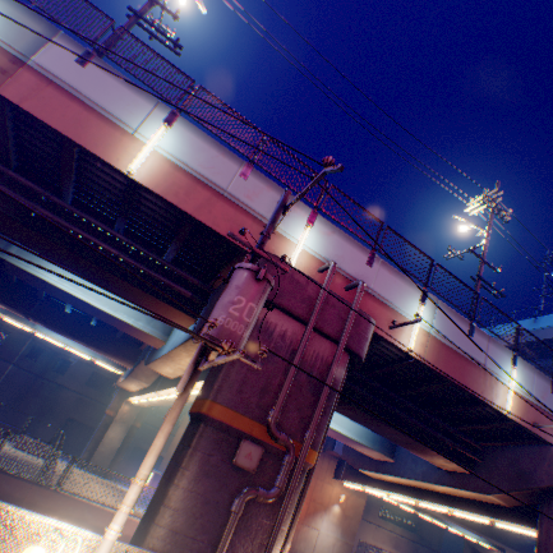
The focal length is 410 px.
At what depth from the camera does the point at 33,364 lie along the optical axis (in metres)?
45.8

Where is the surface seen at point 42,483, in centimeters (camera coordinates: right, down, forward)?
(-864, 775, 1563)

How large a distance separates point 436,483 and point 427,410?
482cm

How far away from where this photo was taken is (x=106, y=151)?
1101 cm

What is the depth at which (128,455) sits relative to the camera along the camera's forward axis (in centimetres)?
4577

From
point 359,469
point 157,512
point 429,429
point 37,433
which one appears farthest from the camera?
point 37,433

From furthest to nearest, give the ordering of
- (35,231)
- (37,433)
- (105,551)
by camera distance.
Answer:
(37,433) → (35,231) → (105,551)

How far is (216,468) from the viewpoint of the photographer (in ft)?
30.2

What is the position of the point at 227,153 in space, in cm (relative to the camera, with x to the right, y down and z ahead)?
(-140, -364, 1252)

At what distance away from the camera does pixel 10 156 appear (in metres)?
12.4

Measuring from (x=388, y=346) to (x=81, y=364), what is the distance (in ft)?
136

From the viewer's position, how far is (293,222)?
42.1 feet

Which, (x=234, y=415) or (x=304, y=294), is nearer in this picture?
(x=234, y=415)

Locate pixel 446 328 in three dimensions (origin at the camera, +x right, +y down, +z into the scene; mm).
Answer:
(6212, 1932, 14390)

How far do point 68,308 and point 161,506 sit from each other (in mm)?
21694

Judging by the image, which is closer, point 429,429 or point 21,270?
point 429,429

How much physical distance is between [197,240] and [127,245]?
262cm

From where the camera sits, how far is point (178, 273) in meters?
14.2

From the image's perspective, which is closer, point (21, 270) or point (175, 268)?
point (175, 268)

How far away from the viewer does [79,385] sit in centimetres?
4560

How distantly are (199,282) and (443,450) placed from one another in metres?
12.7

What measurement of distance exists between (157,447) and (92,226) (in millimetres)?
8830

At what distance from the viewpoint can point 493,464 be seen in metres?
16.8
